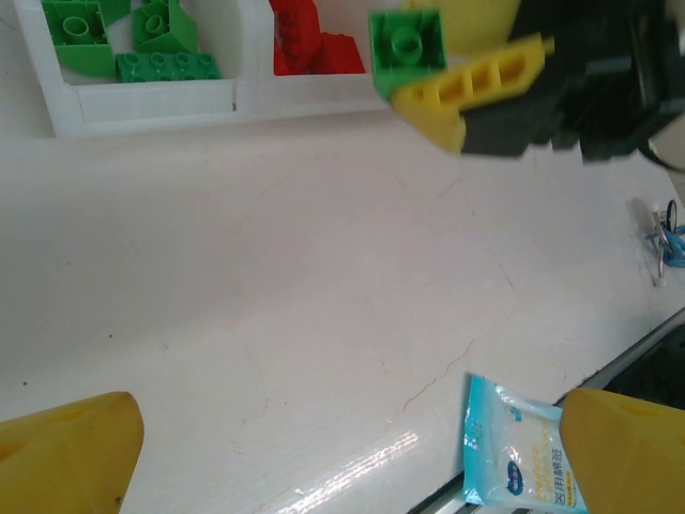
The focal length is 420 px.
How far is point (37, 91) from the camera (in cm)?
25.8
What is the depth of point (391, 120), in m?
0.392
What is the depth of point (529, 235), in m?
0.440
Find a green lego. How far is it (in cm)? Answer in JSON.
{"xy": [408, 48], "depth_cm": 18.0}
